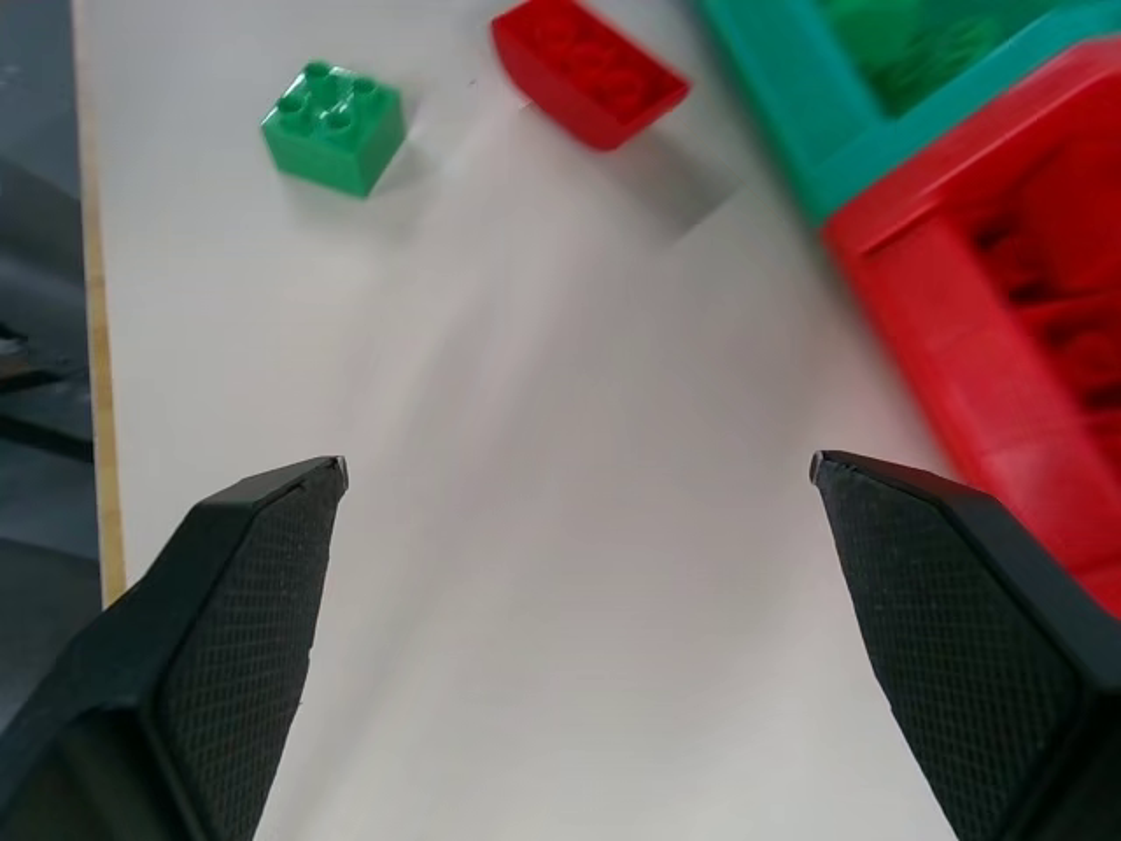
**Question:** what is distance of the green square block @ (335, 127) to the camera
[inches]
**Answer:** 8.4 inches

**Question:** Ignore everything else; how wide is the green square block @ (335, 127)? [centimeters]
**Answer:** 4.0 centimeters

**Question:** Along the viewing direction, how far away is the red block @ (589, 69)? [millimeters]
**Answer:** 224 millimeters

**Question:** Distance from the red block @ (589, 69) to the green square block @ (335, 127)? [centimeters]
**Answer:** 8.4 centimeters

